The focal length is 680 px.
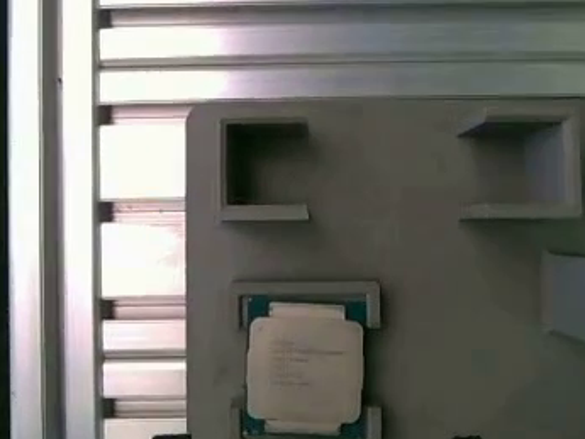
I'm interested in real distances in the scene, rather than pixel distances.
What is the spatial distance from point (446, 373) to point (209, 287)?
0.10m

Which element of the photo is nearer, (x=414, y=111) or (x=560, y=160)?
(x=560, y=160)

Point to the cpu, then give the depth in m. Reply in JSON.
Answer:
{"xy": [304, 363], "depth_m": 0.253}

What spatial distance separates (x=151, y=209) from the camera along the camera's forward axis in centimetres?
27.8

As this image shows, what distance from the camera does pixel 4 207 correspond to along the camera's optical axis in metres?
1.11

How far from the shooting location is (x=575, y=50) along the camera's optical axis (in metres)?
0.28

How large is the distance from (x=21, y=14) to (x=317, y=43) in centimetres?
12.3

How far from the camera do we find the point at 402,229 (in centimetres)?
26.9

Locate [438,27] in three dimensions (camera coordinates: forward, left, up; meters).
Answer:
(0.276, -0.060, 0.079)

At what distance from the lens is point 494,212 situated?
0.23 m

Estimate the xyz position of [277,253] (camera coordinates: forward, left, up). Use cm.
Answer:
(26.9, 0.6, -1.3)

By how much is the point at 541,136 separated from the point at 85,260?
0.608 feet

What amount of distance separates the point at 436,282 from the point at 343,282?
0.04 metres

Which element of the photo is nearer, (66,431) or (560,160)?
(560,160)

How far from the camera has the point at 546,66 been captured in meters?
0.28

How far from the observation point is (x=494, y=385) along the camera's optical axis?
0.888 ft

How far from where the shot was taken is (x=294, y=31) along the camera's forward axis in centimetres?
27.5
